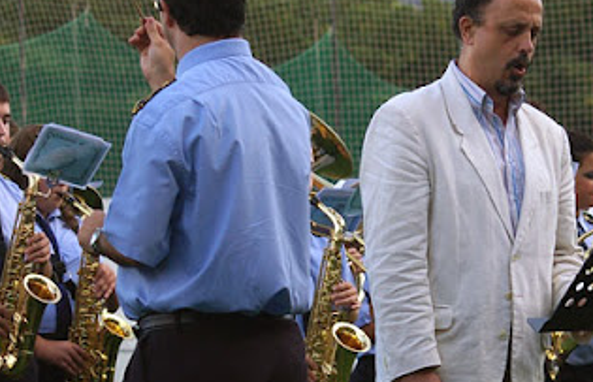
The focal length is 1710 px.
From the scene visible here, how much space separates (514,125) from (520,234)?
38 centimetres

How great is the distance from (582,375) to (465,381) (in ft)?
9.55

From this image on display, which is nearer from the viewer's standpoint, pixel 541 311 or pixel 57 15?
pixel 541 311

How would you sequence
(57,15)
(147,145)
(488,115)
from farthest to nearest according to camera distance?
(57,15) → (488,115) → (147,145)

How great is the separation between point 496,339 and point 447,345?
0.14 metres

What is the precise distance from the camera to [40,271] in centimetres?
682

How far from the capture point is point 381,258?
4.79 meters

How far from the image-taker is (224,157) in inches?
168

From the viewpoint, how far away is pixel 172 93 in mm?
4287

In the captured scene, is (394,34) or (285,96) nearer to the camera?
(285,96)

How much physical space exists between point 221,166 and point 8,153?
2717 millimetres

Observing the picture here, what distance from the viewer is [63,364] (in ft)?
23.6

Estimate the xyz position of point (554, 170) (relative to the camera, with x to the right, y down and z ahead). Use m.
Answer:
(0.78, -0.06, 5.17)

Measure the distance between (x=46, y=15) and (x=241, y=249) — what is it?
61.2ft

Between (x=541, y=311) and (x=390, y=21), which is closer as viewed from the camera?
(x=541, y=311)

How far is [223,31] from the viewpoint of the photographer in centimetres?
444

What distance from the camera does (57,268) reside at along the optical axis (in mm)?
7289

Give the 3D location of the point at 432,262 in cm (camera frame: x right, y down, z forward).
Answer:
(39, 20, 485)

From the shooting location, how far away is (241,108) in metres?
4.36

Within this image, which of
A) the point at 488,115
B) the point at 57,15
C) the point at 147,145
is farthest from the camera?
the point at 57,15

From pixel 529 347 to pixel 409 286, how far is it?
416 mm

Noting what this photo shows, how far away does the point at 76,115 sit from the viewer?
20.7 m

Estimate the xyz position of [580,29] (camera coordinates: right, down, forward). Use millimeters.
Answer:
(4285, -2439, 25838)
